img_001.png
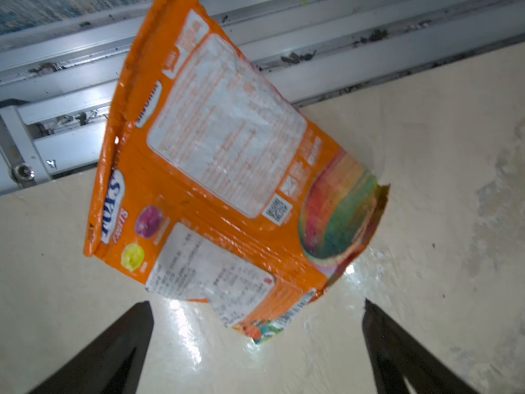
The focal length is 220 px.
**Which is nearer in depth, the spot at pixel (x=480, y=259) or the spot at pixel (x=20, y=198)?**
The spot at pixel (x=20, y=198).

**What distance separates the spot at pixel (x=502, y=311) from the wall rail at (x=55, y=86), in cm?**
38.5 centimetres.

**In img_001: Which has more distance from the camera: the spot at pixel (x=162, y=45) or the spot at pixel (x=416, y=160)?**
The spot at pixel (x=416, y=160).

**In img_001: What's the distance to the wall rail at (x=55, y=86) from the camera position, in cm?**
13.0 centimetres.

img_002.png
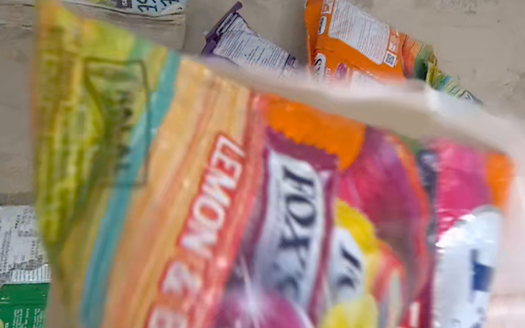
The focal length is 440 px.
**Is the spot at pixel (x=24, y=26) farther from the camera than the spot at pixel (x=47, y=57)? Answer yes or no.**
Yes.

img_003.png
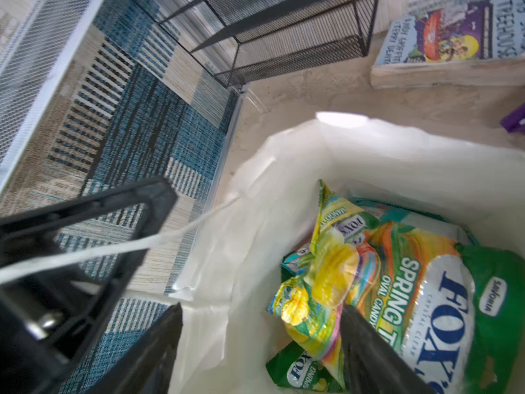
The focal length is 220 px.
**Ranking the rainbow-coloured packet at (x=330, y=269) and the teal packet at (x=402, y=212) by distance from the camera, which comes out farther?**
The teal packet.

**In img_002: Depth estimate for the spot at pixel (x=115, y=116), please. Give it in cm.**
8.1 centimetres.

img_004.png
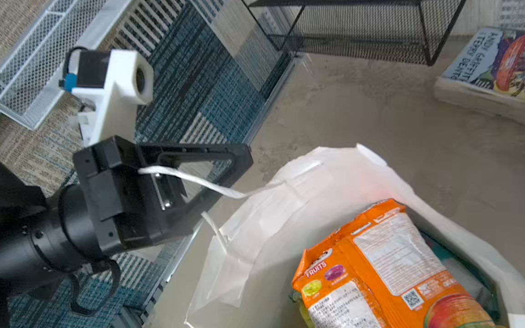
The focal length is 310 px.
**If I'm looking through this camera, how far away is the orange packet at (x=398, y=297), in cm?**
22.8 centimetres.

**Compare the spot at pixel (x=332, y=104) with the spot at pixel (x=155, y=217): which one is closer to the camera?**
The spot at pixel (x=155, y=217).

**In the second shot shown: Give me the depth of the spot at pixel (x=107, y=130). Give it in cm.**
8.0 centimetres.

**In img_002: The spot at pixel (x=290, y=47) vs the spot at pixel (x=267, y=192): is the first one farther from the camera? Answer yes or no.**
Yes.

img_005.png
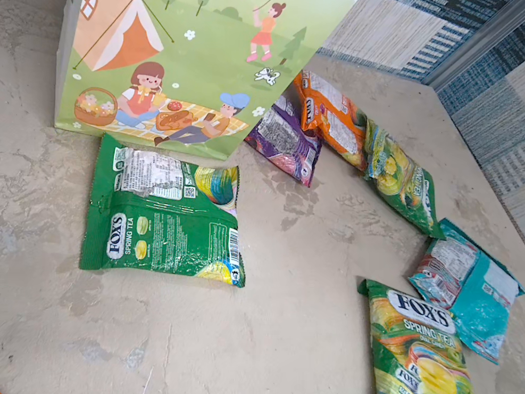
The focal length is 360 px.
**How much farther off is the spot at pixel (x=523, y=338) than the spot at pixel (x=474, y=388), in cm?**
11.5 centimetres.

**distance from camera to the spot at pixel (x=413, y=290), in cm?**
53.6 centimetres.

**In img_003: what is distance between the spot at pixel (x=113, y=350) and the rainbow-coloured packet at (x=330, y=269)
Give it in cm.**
56.8 centimetres.

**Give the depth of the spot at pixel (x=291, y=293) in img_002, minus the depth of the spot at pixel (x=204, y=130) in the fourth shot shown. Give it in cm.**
-64.1 centimetres.

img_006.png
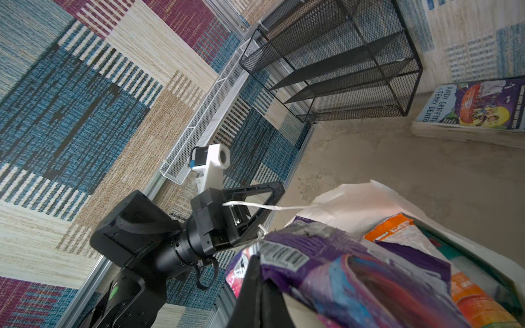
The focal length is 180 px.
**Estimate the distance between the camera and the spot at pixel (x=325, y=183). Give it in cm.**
57.6 centimetres.

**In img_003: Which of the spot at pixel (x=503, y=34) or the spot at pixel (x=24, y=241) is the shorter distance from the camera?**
The spot at pixel (x=24, y=241).

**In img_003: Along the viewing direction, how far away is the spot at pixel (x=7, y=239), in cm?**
8.2 centimetres.

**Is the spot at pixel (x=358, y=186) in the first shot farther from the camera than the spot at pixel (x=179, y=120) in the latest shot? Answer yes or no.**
No.

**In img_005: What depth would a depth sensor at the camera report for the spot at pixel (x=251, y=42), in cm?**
32.3 centimetres.

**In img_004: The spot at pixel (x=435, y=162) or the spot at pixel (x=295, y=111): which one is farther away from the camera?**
The spot at pixel (x=295, y=111).

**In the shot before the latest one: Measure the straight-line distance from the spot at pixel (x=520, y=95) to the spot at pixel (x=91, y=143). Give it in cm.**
83.6 centimetres.

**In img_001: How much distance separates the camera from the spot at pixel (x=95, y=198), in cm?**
11.0 centimetres.

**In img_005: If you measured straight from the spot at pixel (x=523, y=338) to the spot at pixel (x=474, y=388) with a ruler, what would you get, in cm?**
16.4 centimetres.

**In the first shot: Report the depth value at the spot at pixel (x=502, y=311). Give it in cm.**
20.7 centimetres.

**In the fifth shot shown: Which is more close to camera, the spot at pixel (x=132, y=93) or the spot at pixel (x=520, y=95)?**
The spot at pixel (x=132, y=93).

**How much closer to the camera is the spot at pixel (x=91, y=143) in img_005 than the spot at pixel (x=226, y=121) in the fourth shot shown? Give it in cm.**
39.3 centimetres.

